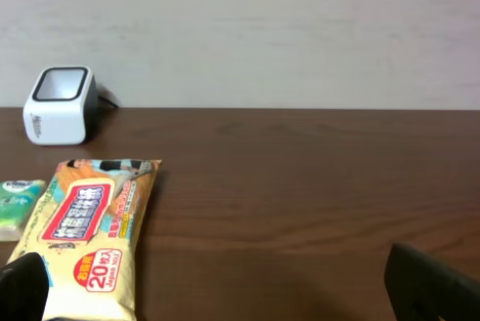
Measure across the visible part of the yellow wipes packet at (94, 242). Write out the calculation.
Physical size: about 10.0 cm
Endpoints: (23, 232), (134, 248)
Apparent size = sqrt((134 - 23)^2 + (248 - 232)^2) = 112 px
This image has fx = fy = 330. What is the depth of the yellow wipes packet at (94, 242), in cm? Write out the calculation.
Distance = focal length * physical size / apparent size = 330 * 10.0 / 112 = 29.5 cm
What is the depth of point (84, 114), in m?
0.483
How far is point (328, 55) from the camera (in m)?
0.551
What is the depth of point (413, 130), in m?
0.517
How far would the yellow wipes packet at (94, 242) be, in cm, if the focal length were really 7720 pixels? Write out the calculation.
Distance = focal length * physical size / apparent size = 7720 * 10.0 / 112 = 689.3 cm
